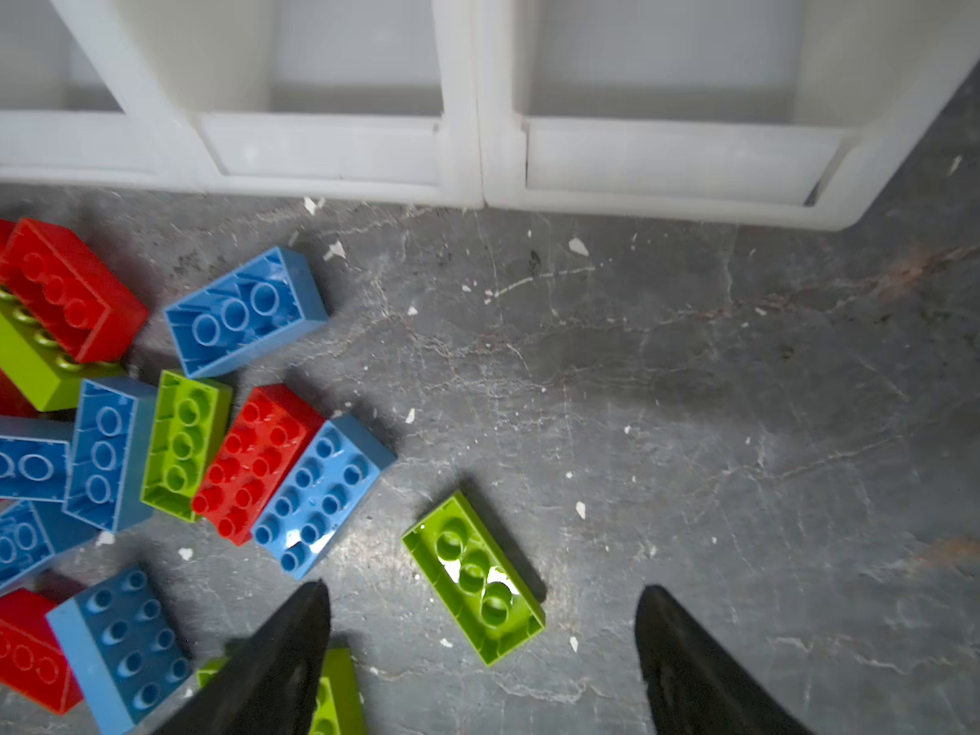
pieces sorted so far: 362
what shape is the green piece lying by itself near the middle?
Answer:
a rectangular block
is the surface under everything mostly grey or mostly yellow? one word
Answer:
grey
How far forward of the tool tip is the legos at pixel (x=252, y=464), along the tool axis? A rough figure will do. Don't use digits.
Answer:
Eight centimetres.
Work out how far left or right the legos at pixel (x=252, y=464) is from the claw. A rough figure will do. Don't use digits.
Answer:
Left by ten centimetres.
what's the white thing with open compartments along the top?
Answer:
plastic storage bins
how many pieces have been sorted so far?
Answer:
362 pieces
